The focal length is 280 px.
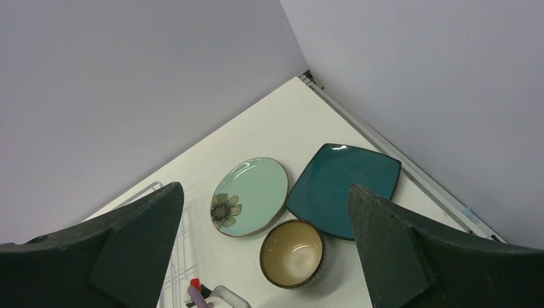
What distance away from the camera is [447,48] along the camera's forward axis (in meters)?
0.304

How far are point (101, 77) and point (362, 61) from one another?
620 millimetres

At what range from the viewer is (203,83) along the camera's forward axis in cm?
79.0

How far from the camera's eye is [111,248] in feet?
0.265

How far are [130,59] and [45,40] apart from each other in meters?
0.172

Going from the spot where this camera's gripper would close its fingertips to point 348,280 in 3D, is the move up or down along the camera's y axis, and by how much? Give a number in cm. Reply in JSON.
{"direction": "down", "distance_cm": 18.0}

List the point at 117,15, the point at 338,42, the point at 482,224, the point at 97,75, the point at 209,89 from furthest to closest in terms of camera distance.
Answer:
the point at 209,89, the point at 97,75, the point at 117,15, the point at 338,42, the point at 482,224

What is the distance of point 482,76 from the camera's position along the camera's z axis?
0.927ft

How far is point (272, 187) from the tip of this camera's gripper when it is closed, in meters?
0.464

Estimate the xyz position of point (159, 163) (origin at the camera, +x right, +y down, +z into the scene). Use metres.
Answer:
(-0.354, 0.033, 0.892)

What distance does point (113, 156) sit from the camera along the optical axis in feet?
2.709

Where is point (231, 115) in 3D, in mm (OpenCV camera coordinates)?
(-119, -121, 879)

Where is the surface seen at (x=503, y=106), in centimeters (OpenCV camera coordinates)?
(24.0, -4.8, 28.2)

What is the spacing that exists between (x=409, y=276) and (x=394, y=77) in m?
0.423

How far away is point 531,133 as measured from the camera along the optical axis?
0.885 feet

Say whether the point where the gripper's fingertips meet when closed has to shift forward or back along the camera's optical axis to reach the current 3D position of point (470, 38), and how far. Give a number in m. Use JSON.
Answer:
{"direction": "forward", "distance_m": 0.120}

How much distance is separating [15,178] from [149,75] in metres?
0.477

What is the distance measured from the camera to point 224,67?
0.785m

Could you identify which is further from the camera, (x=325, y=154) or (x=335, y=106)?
(x=335, y=106)

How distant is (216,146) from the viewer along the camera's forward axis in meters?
0.824

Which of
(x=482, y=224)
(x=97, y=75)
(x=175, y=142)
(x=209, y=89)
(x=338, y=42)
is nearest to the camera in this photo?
(x=482, y=224)

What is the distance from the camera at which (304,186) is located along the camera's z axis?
56.6 cm

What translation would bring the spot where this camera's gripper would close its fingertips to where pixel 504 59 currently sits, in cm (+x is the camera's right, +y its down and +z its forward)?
(21.6, -10.3, 10.0)

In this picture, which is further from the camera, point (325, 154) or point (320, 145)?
point (320, 145)

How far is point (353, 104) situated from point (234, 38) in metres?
0.362

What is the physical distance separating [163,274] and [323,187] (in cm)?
45.0

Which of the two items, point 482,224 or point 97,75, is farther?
point 97,75
